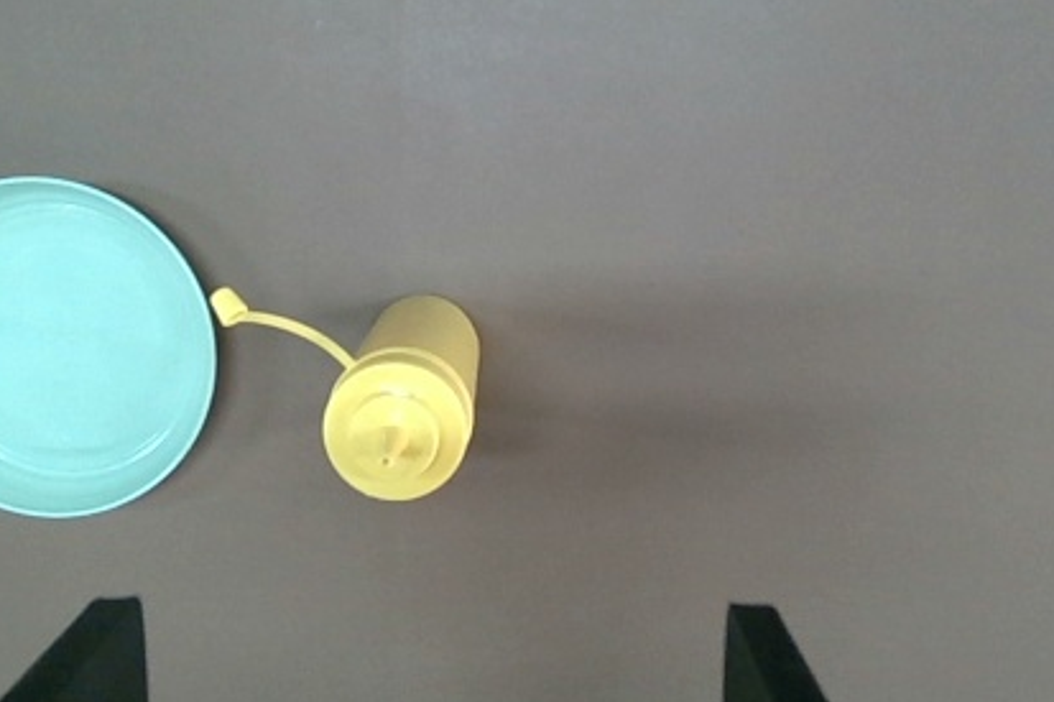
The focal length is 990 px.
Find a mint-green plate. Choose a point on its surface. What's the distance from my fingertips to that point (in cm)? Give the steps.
Where the fingertips would meet: pixel (443, 629), depth: about 16.4 cm
Mint-green plate: pixel (39, 317), depth: about 57.4 cm
Forward = object depth - fingertip depth = 57.4 - 16.4 = 41.0 cm
Right of the fingertips: about -26.3 cm
Down from the fingertips: about -3.2 cm
Distance = sqrt(forward^2 + right^2 + down^2) = sqrt(41.0^2 + (-26.3)^2 + (-3.2)^2) = 48.8 cm
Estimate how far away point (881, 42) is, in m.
0.54
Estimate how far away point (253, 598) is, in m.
0.61
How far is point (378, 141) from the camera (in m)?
0.56
